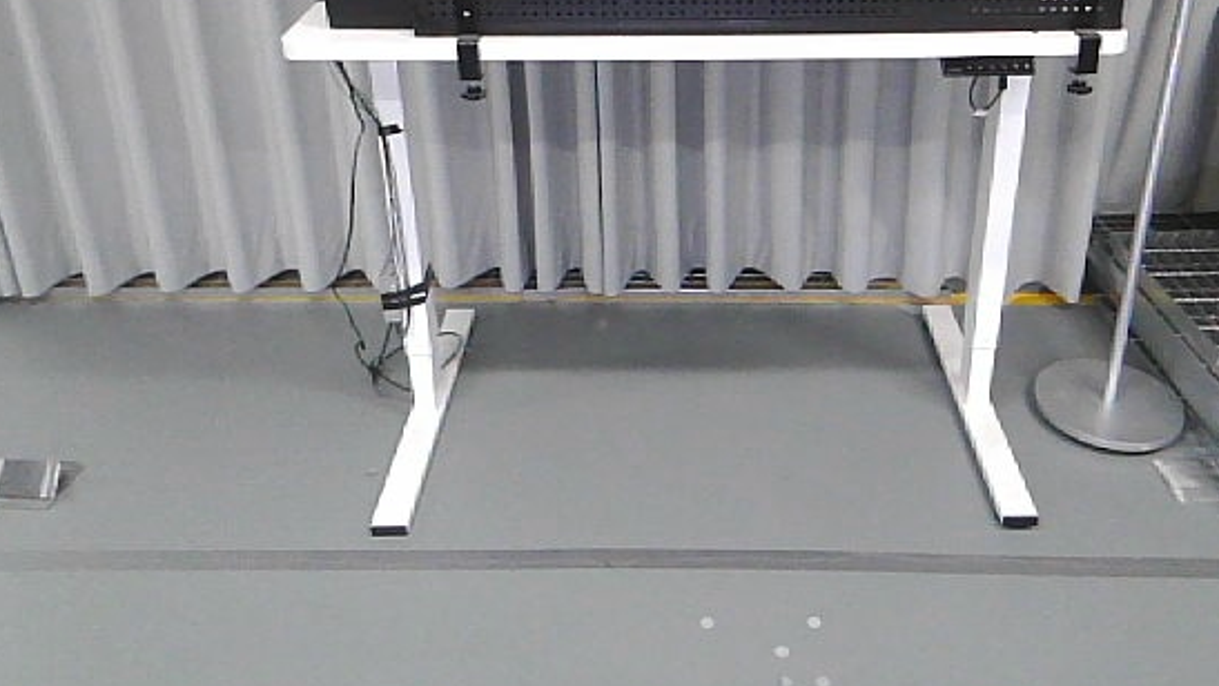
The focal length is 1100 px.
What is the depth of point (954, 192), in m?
2.396
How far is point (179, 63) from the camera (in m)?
2.388
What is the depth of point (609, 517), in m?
1.878
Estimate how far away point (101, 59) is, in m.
2.367
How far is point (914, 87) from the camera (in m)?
2.269
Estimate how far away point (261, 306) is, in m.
2.507
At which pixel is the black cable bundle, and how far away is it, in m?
(375, 272), 2.480 m
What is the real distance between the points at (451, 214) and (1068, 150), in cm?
134.8
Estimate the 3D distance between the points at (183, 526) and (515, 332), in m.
0.755
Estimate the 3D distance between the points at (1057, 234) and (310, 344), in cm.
165.5
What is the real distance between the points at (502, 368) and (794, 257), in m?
0.683
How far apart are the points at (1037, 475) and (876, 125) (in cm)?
78.3
